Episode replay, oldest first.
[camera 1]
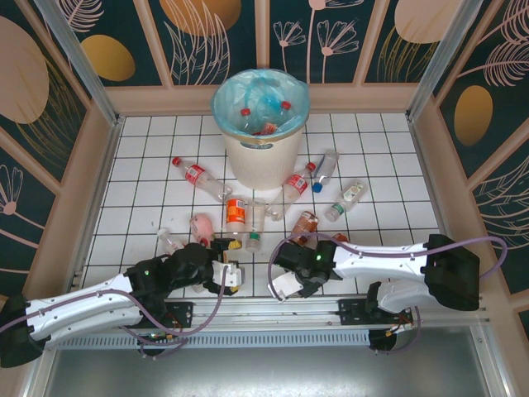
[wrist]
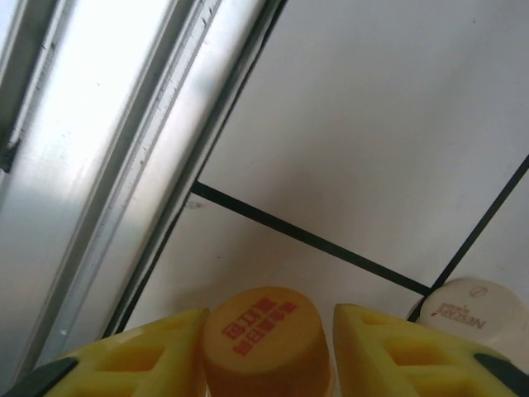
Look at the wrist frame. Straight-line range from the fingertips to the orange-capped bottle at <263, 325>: 18 millimetres.
